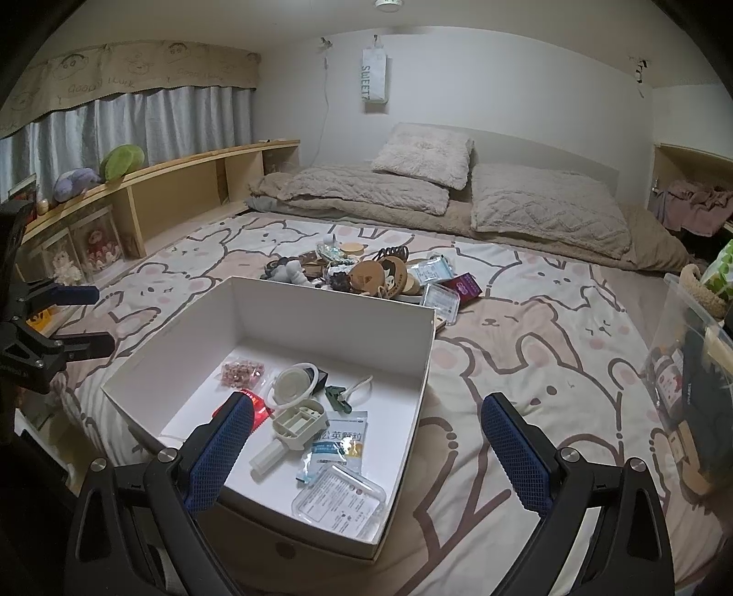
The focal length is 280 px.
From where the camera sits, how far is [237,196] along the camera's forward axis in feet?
4.108

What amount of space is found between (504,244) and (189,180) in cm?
135.6

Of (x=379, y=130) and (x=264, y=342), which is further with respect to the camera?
(x=379, y=130)

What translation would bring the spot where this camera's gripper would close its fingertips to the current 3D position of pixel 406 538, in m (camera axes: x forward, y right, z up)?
(0.077, 0.034, -0.174)

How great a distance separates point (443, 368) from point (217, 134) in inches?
59.94

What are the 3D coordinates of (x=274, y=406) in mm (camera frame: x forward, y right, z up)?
(319, -115, -111)

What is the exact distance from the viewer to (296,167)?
1427 millimetres

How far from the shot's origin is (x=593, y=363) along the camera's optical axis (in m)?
0.392

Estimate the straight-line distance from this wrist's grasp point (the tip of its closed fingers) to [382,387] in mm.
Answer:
254

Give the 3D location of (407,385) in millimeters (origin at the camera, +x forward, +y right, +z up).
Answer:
(378, 52, -95)

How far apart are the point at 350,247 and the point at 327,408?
536 mm

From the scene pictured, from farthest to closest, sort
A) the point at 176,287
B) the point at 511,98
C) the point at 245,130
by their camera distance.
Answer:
1. the point at 245,130
2. the point at 511,98
3. the point at 176,287

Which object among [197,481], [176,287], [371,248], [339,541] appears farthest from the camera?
[371,248]

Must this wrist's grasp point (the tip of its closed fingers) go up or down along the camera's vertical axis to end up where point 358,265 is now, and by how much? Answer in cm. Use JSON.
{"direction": "up", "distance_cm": 14.2}

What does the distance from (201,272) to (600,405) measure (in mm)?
933

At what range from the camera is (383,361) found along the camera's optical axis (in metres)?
0.393

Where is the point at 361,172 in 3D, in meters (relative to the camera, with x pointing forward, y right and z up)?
(1.064, -0.030, 0.590)

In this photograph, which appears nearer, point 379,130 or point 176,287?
point 176,287

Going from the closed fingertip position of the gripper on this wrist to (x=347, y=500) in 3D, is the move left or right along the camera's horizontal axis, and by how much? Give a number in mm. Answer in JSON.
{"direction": "left", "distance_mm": 22}

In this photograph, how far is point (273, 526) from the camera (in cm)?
16.9

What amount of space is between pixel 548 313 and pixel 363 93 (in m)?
1.223

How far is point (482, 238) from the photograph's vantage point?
91.9 cm

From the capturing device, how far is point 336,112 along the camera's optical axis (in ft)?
3.952

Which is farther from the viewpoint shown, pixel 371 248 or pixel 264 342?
pixel 371 248

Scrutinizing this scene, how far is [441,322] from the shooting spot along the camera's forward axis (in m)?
0.486

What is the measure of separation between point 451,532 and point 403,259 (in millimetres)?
581

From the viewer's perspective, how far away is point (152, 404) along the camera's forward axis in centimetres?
27.0
